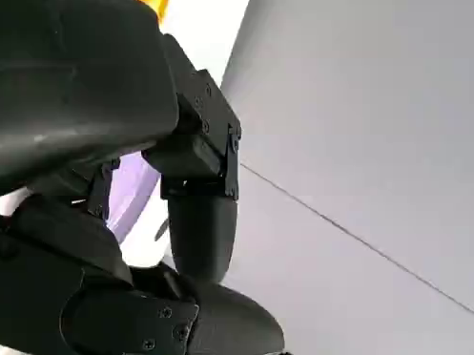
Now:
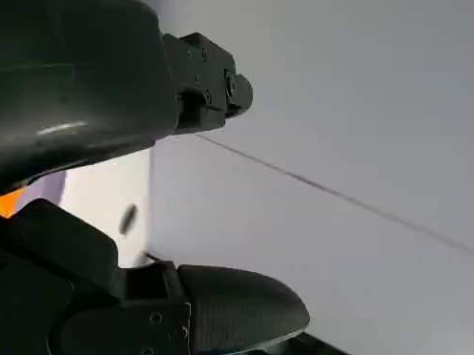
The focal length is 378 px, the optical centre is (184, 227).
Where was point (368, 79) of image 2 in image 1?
[404, 143]
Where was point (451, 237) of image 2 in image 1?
[435, 282]
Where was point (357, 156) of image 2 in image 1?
[377, 201]
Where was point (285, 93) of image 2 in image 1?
[332, 137]
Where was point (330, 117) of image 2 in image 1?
[364, 165]
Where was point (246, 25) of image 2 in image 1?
[315, 74]
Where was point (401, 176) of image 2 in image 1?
[409, 225]
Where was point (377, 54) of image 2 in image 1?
[416, 125]
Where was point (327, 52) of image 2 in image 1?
[377, 114]
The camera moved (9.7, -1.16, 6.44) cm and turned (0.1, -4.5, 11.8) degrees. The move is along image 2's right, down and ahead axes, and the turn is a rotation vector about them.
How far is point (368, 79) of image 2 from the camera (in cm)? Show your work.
In image 1: (404, 143)
Lens distortion: small
With the camera's turn undone = (404, 143) rotated by (-0.1, 4.5, -11.8) degrees = (422, 91)
Parallax in x = 422 - 368 = 54 px
Pixels from centre = 422 - 184 = 238 px
Depth = (focal length * move right - pixels from centre * move ahead) / parallax = (378 * 9.7 - 238 * 6.44) / 54 = (3666.6 - 1532.72) / 54 = 2133.88 / 54 = 39.5 cm
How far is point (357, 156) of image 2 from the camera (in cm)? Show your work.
In image 1: (377, 201)
Lens distortion: small
With the camera's turn undone = (377, 201) rotated by (-0.1, 4.5, -11.8) degrees = (406, 157)
Parallax in x = 406 - 357 = 49 px
Pixels from centre = 406 - 184 = 222 px
Depth = (focal length * move right - pixels from centre * move ahead) / parallax = (378 * 9.7 - 222 * 6.44) / 49 = (3666.6 - 1429.68) / 49 = 2236.92 / 49 = 45.7 cm
